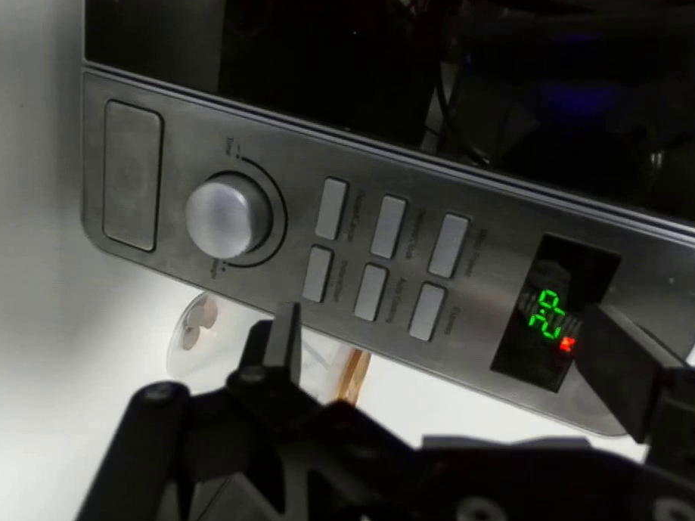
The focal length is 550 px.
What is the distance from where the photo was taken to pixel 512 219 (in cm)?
18.5

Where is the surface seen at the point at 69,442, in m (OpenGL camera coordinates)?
(-0.165, -0.108, -0.327)

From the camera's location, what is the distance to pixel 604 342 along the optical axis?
153mm

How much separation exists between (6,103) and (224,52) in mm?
90

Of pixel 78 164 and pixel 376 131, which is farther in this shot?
pixel 78 164

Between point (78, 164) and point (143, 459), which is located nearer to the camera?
point (143, 459)

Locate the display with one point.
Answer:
[548, 312]

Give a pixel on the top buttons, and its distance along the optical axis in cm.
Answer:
[450,245], 19.5 cm

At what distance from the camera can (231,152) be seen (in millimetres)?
213

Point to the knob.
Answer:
(227, 215)

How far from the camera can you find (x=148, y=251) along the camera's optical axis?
24.7 centimetres

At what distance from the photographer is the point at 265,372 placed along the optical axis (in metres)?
0.120

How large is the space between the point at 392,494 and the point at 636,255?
134 millimetres

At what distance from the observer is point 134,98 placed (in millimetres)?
220

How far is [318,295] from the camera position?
8.67 inches

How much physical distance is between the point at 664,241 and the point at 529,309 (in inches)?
1.85

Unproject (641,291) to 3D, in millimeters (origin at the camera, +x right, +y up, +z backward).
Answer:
(95, -10, -180)

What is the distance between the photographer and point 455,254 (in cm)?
19.5

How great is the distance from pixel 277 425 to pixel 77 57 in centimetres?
21.2

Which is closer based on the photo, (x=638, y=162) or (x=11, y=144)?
(x=638, y=162)

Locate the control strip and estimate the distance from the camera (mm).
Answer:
(413, 268), 203 mm
